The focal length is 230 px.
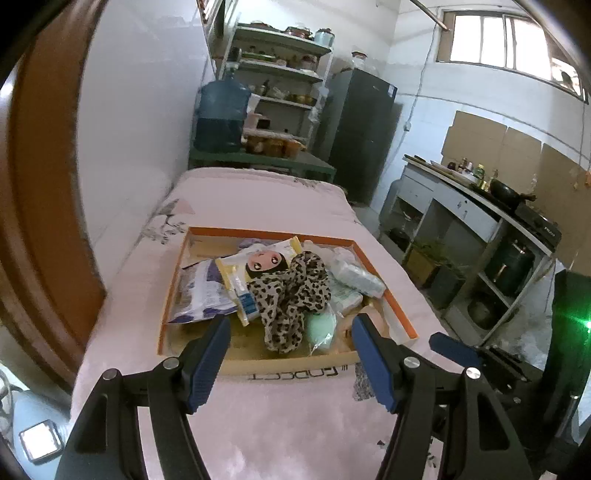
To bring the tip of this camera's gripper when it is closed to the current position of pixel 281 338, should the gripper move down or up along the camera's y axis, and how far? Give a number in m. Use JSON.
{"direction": "down", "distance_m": 0.042}

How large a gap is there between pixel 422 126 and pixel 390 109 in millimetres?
390

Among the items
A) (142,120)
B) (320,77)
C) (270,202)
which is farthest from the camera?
(320,77)

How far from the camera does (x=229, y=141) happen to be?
3.446 ft

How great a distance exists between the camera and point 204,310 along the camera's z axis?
210mm

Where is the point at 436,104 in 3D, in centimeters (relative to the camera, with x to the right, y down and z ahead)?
(137.9, -147.6, 147.8)

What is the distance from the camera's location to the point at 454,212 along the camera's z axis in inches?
41.76

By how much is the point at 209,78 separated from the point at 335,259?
1405 millimetres

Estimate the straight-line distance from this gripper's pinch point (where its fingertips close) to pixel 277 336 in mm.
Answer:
90

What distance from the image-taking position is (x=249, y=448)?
14.0 centimetres

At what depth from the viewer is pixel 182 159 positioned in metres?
0.782

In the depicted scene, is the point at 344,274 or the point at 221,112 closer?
the point at 344,274

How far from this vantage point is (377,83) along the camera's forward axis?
1634 mm

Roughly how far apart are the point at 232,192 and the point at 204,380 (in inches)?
22.11

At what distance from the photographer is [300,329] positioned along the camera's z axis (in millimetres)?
223

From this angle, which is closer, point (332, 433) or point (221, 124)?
point (332, 433)

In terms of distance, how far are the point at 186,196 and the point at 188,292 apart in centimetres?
36.4

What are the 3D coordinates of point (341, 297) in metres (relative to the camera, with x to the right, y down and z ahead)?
(0.063, 0.051, 0.284)

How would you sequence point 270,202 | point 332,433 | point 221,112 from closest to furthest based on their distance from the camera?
point 332,433, point 270,202, point 221,112

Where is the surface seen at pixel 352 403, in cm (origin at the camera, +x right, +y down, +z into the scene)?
(6.3, 15.2, 19.7)

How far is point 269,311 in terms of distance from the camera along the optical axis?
204mm

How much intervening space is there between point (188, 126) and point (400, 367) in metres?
1.049

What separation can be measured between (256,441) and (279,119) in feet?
8.265

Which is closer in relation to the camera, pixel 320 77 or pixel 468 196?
pixel 468 196

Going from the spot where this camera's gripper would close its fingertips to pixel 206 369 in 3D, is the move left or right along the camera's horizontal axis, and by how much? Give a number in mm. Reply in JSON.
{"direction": "left", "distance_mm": 34}

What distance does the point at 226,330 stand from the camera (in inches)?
4.16

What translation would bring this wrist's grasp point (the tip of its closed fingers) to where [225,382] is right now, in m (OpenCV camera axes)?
(-0.065, 0.086, 0.059)
